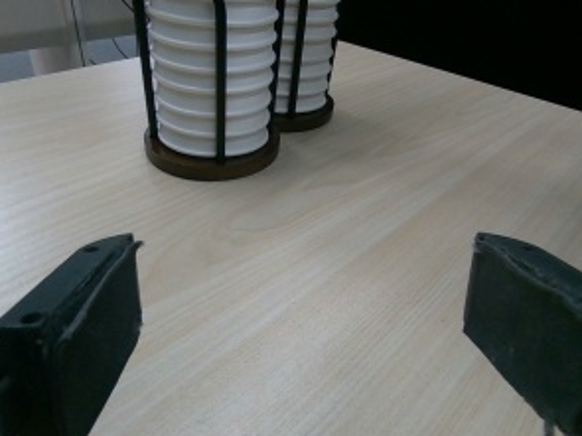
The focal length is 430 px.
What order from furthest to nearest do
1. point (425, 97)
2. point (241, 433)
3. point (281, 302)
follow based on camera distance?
1. point (425, 97)
2. point (281, 302)
3. point (241, 433)

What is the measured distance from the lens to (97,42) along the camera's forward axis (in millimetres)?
1216

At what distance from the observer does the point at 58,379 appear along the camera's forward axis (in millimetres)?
59

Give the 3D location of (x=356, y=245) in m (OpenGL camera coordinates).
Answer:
(0.038, -0.016, -0.254)

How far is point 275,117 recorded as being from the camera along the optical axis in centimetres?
35.0

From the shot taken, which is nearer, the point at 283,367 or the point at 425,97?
the point at 283,367

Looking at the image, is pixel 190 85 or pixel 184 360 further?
pixel 190 85

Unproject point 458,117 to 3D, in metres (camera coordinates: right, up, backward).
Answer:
(0.159, 0.096, -0.416)

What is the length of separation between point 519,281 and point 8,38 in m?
1.30

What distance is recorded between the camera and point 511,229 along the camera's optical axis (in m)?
0.28

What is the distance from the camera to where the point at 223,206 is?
271mm

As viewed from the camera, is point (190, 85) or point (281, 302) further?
point (190, 85)

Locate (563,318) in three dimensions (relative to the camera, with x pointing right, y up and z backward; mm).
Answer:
(47, -17, -76)

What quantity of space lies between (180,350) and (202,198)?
11.5cm

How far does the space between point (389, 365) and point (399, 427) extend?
0.03 m

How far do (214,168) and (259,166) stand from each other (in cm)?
3.5

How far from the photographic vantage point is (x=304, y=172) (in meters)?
0.31

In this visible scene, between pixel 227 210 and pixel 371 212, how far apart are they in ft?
0.30

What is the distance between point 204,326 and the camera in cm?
19.6

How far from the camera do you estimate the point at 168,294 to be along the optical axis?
209 millimetres

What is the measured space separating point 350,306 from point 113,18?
4.166ft

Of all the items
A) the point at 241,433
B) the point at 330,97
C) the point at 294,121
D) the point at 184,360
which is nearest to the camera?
the point at 241,433

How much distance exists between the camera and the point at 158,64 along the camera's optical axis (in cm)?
26.7
